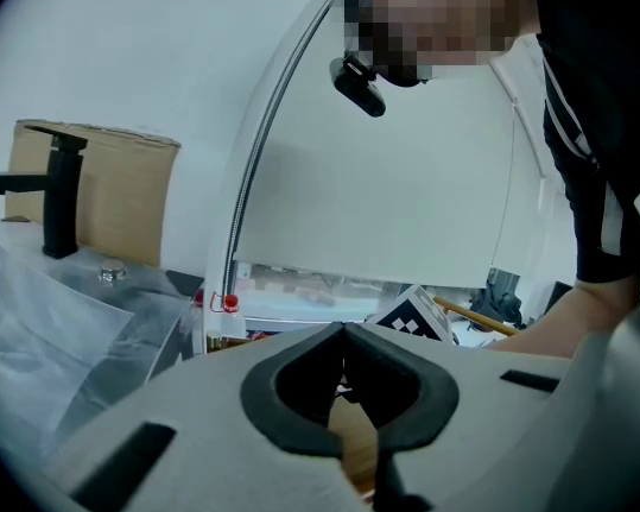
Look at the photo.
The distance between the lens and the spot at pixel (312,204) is 0.540 metres.
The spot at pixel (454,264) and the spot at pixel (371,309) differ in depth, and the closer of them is the spot at pixel (454,264).
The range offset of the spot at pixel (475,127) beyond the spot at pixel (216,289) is 0.233 metres.
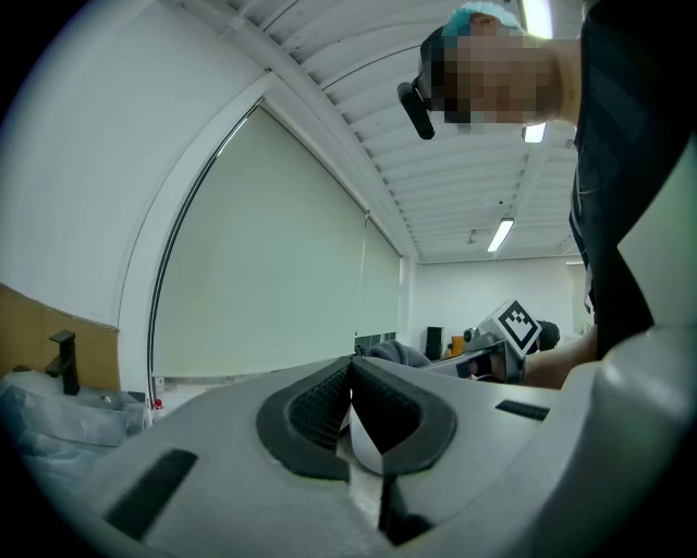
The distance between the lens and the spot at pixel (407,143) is 1.561 metres.
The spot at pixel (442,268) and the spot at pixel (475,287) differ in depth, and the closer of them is the spot at pixel (475,287).
